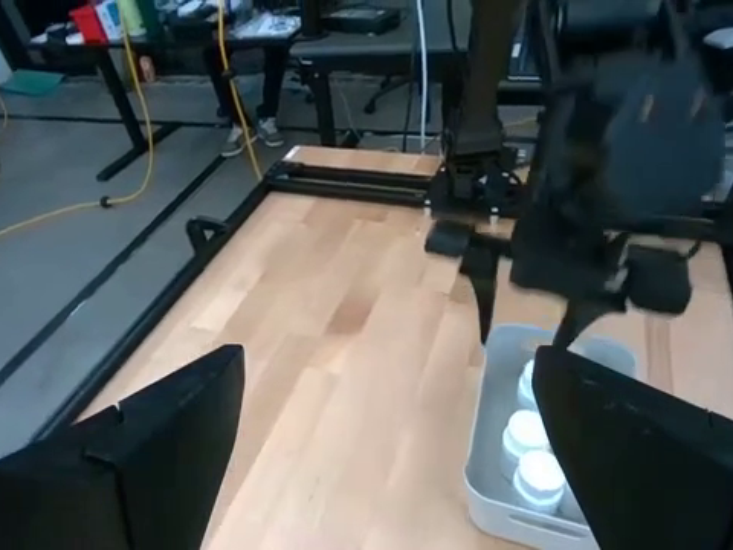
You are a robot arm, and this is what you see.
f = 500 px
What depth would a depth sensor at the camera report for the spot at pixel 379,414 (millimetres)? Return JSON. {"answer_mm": 559}
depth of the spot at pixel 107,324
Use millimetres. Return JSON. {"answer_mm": 2003}
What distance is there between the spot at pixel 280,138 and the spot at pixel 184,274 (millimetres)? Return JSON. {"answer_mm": 2557}
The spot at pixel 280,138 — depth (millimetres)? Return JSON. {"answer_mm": 3142}
